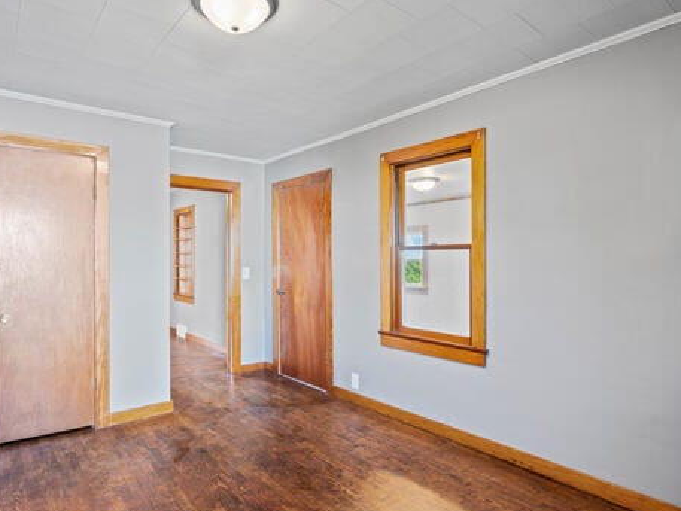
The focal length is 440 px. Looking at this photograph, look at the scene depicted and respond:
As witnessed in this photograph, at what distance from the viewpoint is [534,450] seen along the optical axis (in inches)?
113

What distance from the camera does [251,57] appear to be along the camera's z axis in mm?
2629

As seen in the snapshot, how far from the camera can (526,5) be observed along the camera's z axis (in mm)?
2214

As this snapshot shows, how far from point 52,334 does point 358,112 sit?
2975 mm

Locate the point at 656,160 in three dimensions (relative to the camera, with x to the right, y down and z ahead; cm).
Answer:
(164, -50, 244)

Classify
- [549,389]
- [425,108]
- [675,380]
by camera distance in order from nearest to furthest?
[675,380] < [549,389] < [425,108]

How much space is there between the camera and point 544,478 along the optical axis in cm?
278

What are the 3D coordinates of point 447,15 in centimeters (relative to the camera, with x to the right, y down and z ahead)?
(53, -120, 227)

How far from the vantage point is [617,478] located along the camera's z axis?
2.54 meters

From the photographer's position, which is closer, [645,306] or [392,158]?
[645,306]

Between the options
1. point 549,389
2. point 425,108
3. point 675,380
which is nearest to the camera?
point 675,380

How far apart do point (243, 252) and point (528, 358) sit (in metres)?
3.34

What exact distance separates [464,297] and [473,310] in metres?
0.33

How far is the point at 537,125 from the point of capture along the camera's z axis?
2.90 metres

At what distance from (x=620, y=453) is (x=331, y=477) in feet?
5.32

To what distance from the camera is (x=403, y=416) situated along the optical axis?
3684 millimetres

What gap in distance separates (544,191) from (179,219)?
6.24 meters

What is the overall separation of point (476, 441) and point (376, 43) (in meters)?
2.69

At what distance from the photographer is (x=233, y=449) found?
3.07 m

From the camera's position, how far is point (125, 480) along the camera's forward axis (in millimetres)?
2598

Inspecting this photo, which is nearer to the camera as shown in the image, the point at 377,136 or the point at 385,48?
the point at 385,48

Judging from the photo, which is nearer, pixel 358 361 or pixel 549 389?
pixel 549 389

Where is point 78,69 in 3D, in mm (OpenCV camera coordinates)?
(-1666, -1182, 2712)
